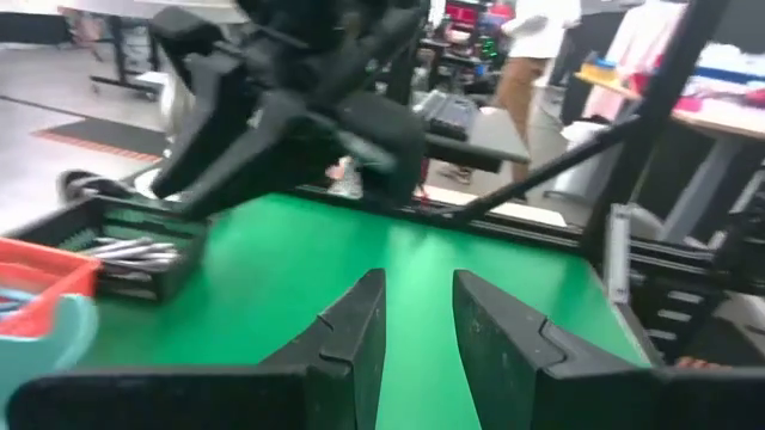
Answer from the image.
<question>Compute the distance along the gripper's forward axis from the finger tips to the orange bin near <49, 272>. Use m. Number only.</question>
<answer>0.222</answer>
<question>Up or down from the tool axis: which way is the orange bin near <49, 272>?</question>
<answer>down</answer>
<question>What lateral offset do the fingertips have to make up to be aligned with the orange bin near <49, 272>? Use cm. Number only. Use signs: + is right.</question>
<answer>-32.6</answer>
